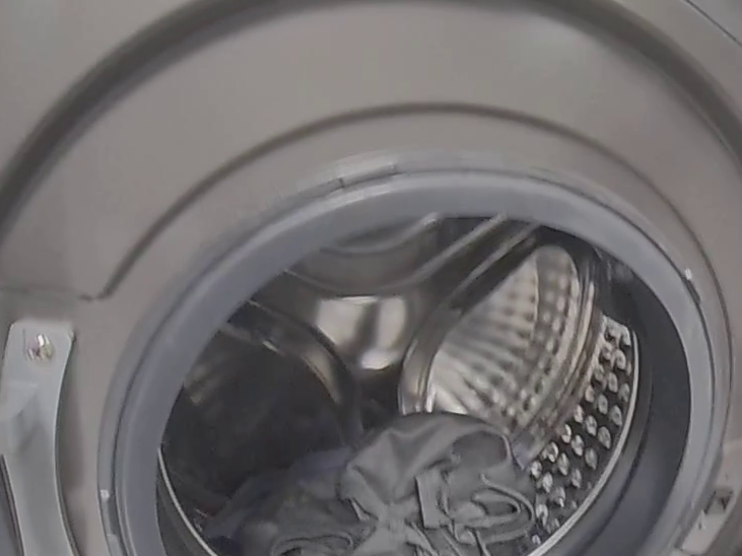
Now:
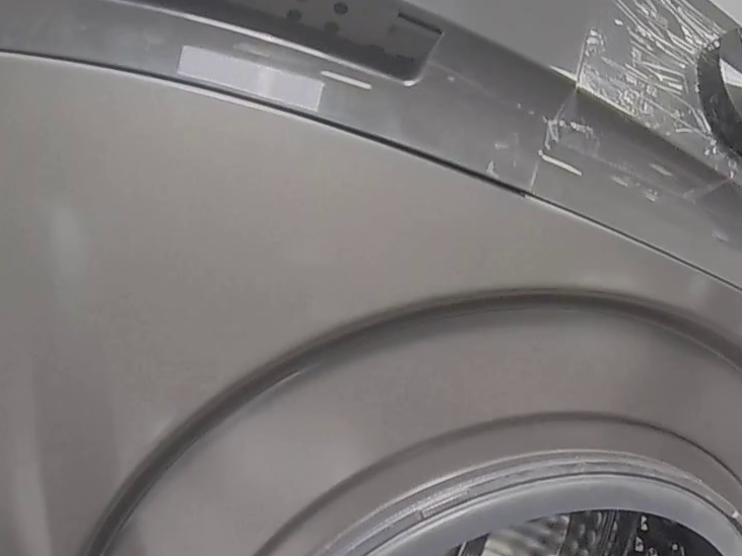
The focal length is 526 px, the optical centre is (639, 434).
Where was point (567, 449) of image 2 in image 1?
[512, 152]
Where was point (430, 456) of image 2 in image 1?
[363, 126]
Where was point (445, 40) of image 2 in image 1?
out of view
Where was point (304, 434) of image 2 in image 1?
[235, 83]
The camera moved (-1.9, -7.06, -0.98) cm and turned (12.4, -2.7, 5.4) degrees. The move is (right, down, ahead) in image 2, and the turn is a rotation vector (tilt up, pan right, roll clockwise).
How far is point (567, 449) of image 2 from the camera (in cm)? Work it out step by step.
Match in image 1: (512, 152)
Lens distortion: too large to triangulate
Depth by eye ≈ 22.3 cm
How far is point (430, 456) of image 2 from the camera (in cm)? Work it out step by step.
Match in image 1: (363, 126)
Lens distortion: too large to triangulate
Depth by eye ≈ 18.8 cm
